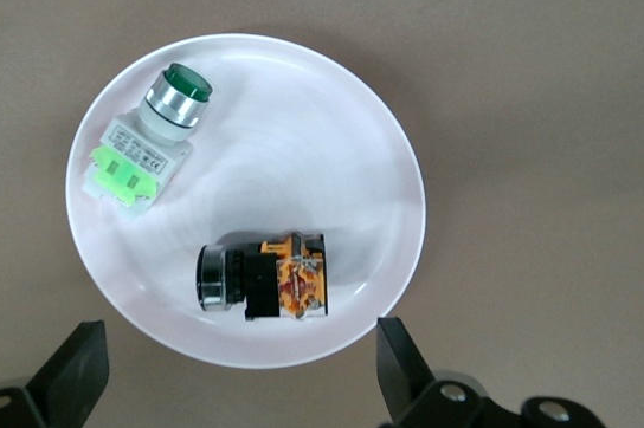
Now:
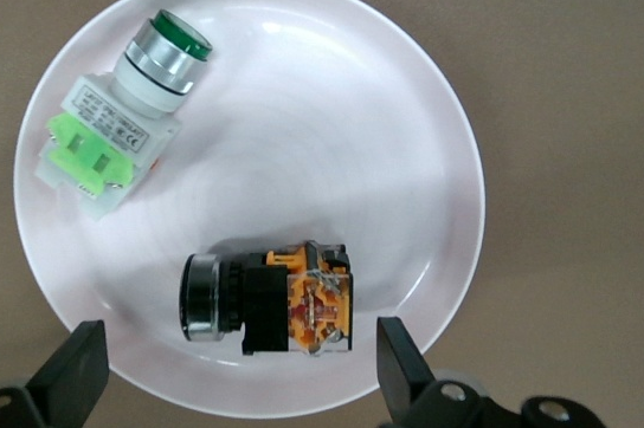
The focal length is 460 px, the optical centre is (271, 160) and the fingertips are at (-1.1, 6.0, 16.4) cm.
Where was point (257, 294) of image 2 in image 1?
[254, 275]
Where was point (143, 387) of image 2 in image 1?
[170, 345]
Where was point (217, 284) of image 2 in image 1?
[224, 268]
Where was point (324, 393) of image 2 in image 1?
[309, 348]
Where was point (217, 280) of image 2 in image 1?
[224, 265]
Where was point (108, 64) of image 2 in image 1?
[134, 103]
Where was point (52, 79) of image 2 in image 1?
[92, 116]
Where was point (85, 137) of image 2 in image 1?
[120, 163]
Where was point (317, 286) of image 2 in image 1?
[299, 268]
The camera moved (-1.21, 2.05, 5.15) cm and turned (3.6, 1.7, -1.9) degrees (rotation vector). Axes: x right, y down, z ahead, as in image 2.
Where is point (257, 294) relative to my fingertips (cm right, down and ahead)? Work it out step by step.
Match in image 1: (254, 275)
Lens distortion: small
With the camera's turn undone = (254, 275) rotated by (-3.6, -1.7, 1.9) degrees = (236, 306)
Shift in x = 236 - 257 = -21 px
Pixels from centre = 236 - 271 = -35 px
Depth = (focal length · move right - pixels from centre · move ahead) / shift = (460 · (-1.21) - (-35) · 5.15) / (-21) = (-556.6 - (-180.25)) / (-21) = -376.35 / (-21) = 17.9 cm
Right of the camera = (x - centre x) · depth / focal length = (257 - 271) · 17.9 / 460 = -0.5 cm
Down from the camera = (y - centre y) · depth / focal length = (294 - 160) · 17.9 / 460 = 5.2 cm
From the fingertips = (right, down, depth) - fingertips = (-0.5, 5.2, 17.9) - (-1.1, 6.0, 16.4) = (0.6, -0.8, 1.5) cm
If I closed now, would that point be between the fingertips? no
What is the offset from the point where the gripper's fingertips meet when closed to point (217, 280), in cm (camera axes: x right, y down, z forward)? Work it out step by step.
Match in image 1: (224, 265)
Lens distortion: small
With the camera's turn undone = (224, 265) rotated by (-3.6, -1.7, 1.9) degrees = (205, 294)
Shift in y = 294 - 280 = 14 px
Pixels from centre = 294 - 160 = 134 px
Depth = (focal length · move down - pixels from centre · move ahead) / shift = (460 · 2.05 - 134 · 5.15) / 14 = (943 - 690.1) / 14 = 252.9 / 14 = 18.1 cm
Right of the camera = (x - centre x) · depth / focal length = (217 - 271) · 18.1 / 460 = -2.1 cm
Down from the camera = (y - centre y) · depth / focal length = (280 - 160) · 18.1 / 460 = 4.7 cm
From the fingertips = (right, down, depth) - fingertips = (-2.1, 4.7, 18.1) - (-1.1, 6.0, 16.4) = (-1.0, -1.3, 1.7) cm
If I closed now, would that point be between the fingertips? no
